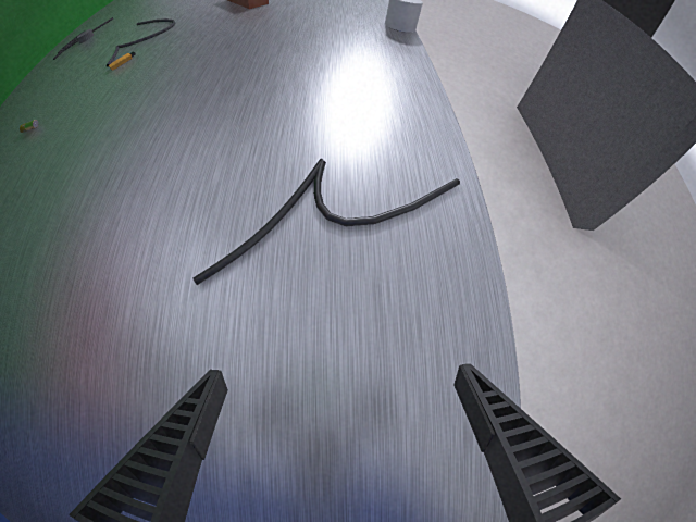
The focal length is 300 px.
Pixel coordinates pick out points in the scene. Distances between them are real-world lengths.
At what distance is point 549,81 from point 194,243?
179.5 centimetres

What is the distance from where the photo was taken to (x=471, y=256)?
221 millimetres

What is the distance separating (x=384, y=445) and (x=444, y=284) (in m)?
0.119

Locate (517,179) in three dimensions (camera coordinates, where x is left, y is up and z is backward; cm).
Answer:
(-78.9, 37.8, -119.8)

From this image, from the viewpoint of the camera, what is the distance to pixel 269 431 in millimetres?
158

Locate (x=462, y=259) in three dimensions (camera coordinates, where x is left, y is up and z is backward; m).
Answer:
(-0.089, 0.001, -0.219)

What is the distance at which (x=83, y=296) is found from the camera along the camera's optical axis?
0.570 feet

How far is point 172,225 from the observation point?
0.679ft

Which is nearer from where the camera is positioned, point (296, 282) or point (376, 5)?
point (296, 282)

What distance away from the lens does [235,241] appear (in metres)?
0.207

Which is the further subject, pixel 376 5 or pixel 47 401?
pixel 376 5

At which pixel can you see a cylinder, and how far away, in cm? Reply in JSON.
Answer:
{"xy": [404, 14], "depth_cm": 35.4}

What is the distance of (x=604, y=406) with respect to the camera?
796mm

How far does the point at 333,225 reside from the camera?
0.720 feet

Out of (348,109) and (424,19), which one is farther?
(424,19)

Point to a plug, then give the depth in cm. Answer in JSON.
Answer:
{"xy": [122, 60], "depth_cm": 30.6}

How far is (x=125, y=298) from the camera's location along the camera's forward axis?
17.9cm

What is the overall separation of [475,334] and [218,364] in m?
0.178

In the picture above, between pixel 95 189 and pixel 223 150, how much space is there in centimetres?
14.4
